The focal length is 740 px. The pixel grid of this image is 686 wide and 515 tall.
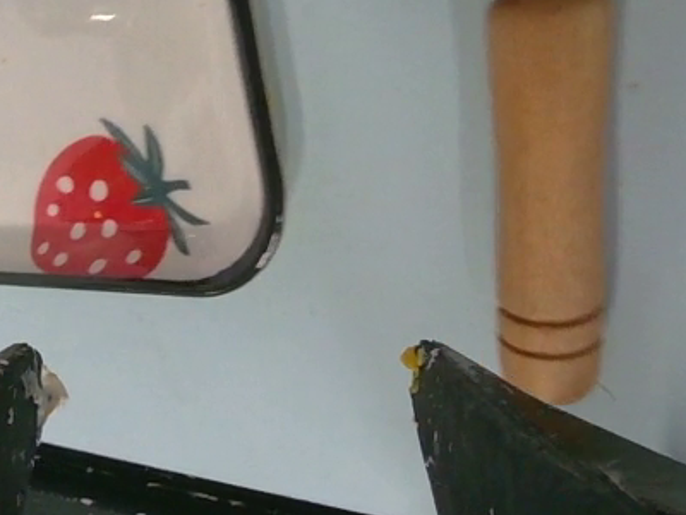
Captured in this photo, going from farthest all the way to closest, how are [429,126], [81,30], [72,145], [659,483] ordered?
1. [72,145]
2. [81,30]
3. [429,126]
4. [659,483]

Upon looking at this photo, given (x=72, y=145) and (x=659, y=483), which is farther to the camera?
(x=72, y=145)

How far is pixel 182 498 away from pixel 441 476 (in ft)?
0.855

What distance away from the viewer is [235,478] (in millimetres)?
331

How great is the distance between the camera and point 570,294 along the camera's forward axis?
209mm

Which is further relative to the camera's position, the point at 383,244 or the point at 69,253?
the point at 69,253

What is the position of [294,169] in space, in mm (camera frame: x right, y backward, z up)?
(-17, -250, 30)

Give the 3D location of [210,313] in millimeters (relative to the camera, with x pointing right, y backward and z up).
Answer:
(-54, -292, -22)

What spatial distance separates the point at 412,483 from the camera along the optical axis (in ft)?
0.966

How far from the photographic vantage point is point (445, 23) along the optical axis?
21.4 cm

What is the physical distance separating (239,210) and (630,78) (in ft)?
0.418

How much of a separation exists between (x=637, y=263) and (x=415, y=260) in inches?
2.54

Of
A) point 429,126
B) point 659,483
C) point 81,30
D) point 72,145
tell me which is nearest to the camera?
point 659,483

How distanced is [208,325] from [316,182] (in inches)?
3.27

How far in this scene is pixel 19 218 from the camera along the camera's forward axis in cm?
30.3

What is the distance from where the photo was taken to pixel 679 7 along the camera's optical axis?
0.195m

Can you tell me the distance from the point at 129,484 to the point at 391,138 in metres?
0.241

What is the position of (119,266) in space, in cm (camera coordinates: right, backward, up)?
(-8.9, -28.2, -0.4)

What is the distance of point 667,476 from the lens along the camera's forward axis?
0.283 feet

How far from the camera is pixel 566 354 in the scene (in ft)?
0.711

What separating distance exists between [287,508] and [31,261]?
0.527 feet

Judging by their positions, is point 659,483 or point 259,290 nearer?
point 659,483

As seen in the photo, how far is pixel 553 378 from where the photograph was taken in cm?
22.0
